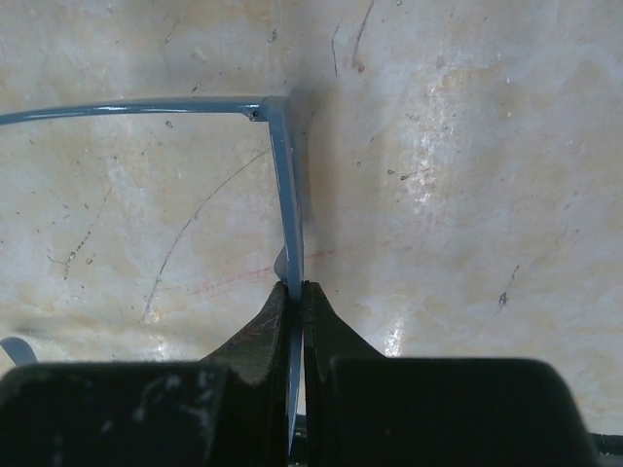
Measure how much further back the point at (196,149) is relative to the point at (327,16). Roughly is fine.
2 centimetres
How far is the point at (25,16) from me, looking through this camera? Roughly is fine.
13 centimetres
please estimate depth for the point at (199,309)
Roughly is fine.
18 centimetres
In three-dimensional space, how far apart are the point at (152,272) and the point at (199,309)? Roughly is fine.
3 centimetres
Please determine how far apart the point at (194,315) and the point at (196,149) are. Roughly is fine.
8 centimetres
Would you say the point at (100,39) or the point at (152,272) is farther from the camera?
the point at (152,272)
